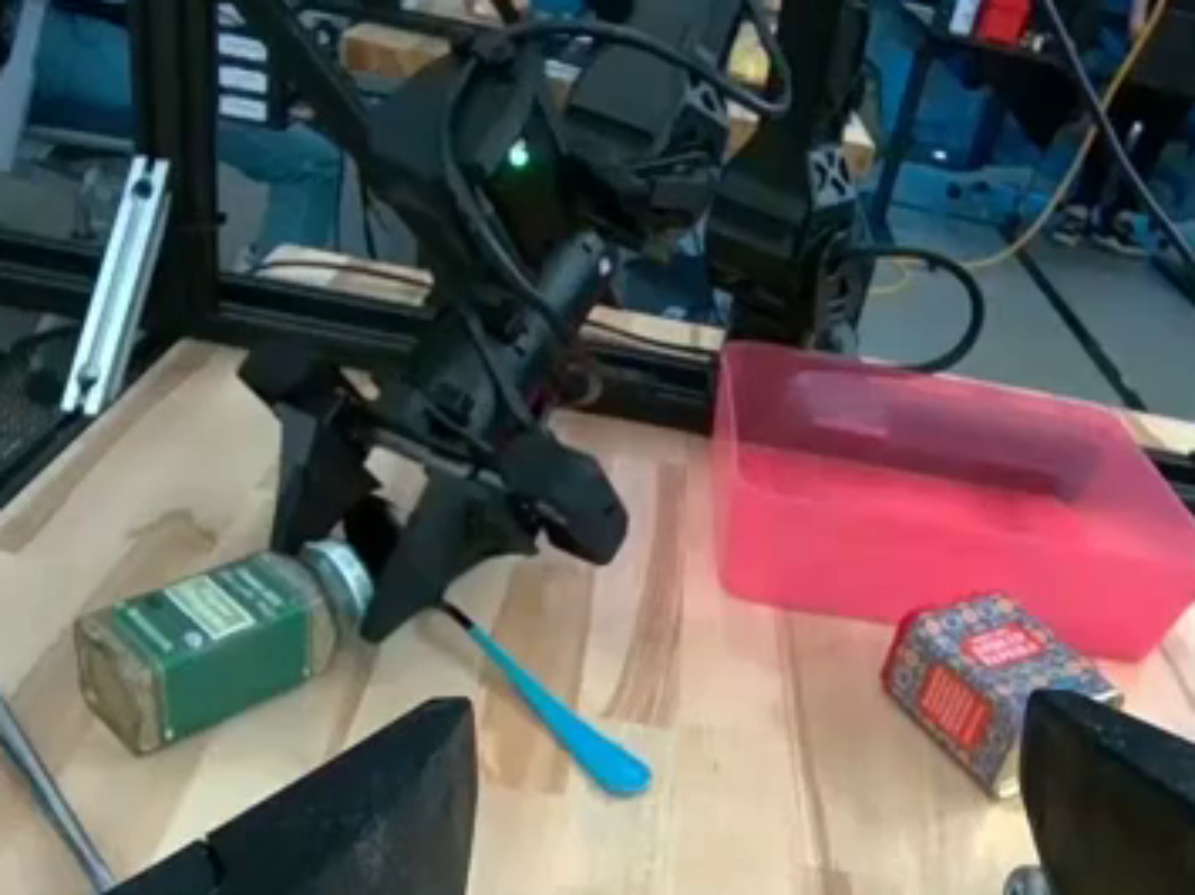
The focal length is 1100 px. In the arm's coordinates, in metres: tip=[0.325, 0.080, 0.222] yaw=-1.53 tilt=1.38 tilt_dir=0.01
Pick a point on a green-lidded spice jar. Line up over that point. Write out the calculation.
Green-lidded spice jar: at (213, 637)
Where the gripper would land: below the image
Gap right in the image ≈ -0.151 m
Gap up in the image ≈ 0.234 m
Image right, in the arm's axes = (cos(yaw), sin(yaw)) = (cos(-1.53), sin(-1.53)) = (0.041, -0.999)
Image up, in the arm's axes = (-sin(yaw), cos(yaw)) = (0.999, 0.041)
Move = gap right × image right + gap up × image up = -0.151 × (0.041, -0.999) + 0.234 × (0.999, 0.041) = (0.228, 0.160) m
Goal = tip + move = (0.325, 0.080) + (0.228, 0.160) = (0.553, 0.240) m
Length of the move = √(0.228² + 0.160²) = 0.279 m
Lined up to begin with (within 0.02 m)? 0.279 ≥ 0.02, so no
